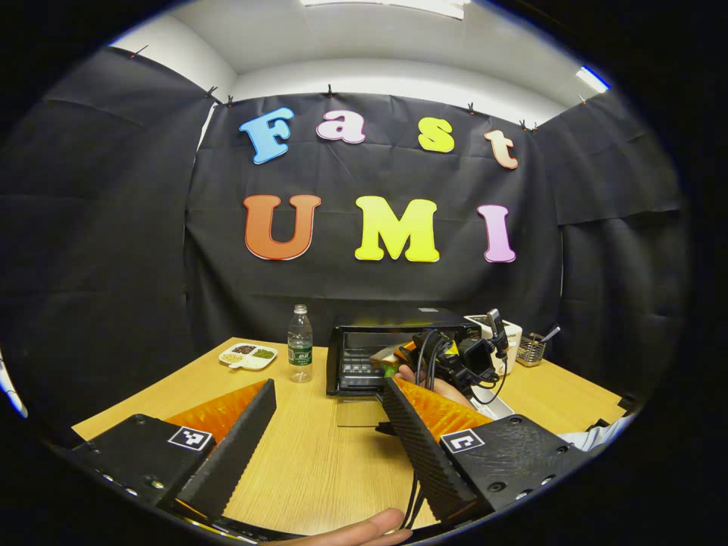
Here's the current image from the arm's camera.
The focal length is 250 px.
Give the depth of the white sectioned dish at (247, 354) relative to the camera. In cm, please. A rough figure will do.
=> approx. 60 cm
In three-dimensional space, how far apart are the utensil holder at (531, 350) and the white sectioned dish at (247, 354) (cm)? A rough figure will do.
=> approx. 87 cm
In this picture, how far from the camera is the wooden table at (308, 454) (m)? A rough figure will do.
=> approx. 0.27 m
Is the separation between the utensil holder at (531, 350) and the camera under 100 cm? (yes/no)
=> yes
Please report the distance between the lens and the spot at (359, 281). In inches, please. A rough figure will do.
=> approx. 36 in
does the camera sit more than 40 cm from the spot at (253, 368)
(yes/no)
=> yes
